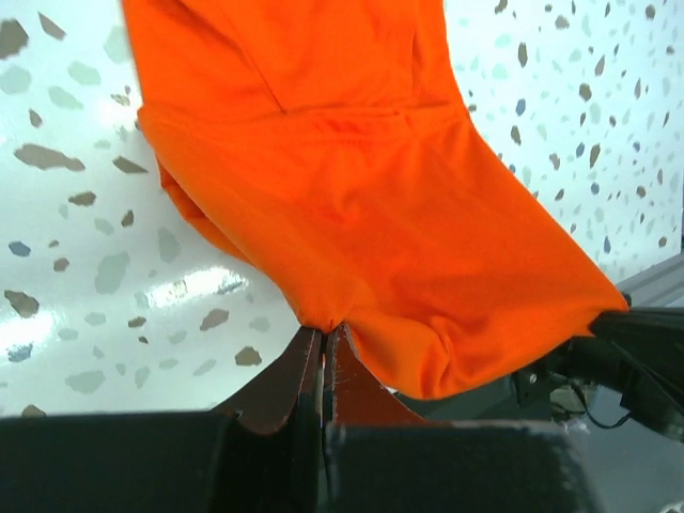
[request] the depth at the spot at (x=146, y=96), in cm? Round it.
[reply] ~24 cm
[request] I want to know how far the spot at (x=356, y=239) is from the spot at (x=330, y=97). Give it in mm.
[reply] ~99 mm
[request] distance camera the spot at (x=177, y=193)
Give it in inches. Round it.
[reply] ~10 in
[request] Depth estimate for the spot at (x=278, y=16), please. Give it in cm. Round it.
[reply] ~26 cm
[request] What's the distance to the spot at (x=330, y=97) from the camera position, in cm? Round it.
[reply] ~28 cm
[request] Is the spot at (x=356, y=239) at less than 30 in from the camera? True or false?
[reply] true
